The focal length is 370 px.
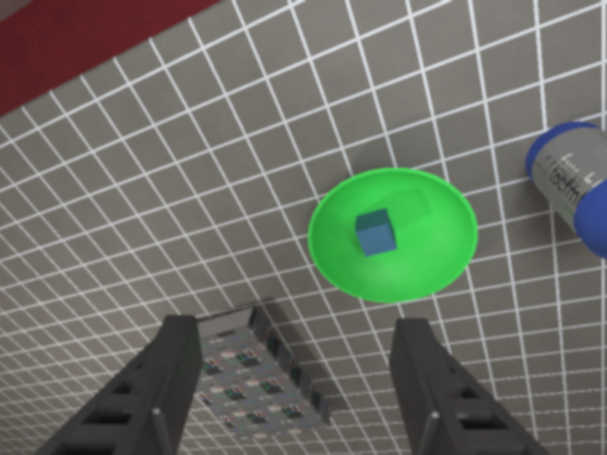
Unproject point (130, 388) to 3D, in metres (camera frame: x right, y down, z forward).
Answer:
(-0.034, 0.031, 0.072)

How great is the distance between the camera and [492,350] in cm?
43.2

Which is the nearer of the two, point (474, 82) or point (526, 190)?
point (474, 82)

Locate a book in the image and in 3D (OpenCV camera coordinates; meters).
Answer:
(256, 378), at (-0.061, 0.191, 0.470)

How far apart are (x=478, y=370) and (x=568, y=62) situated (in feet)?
1.138

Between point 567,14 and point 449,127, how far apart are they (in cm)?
9.8

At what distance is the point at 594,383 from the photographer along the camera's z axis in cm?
43.9

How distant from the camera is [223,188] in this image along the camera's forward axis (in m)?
0.360

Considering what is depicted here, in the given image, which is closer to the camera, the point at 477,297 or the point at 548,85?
the point at 548,85

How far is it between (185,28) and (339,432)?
1.877 feet

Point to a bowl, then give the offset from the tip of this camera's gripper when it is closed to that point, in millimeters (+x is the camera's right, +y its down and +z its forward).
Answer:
(417,226), offset (109, -30, 256)

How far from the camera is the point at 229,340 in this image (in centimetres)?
43.6

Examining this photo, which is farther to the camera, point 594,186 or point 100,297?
point 100,297

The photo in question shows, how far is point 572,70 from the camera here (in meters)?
0.268

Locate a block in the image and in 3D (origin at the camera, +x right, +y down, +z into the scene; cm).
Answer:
(376, 233), at (6.3, 0.5, 32.6)

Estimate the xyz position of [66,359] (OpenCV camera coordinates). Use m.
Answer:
(-0.368, 0.204, 0.568)

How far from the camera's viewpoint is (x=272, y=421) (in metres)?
0.522

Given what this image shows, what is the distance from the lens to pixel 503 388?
1.529ft

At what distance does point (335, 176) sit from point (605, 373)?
388 mm

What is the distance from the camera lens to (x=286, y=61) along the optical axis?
289 millimetres
